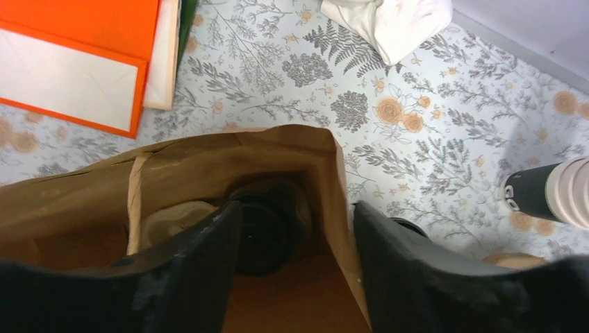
measured fingertip distance to the cup at pixel <544, 191> (inches)	14.9
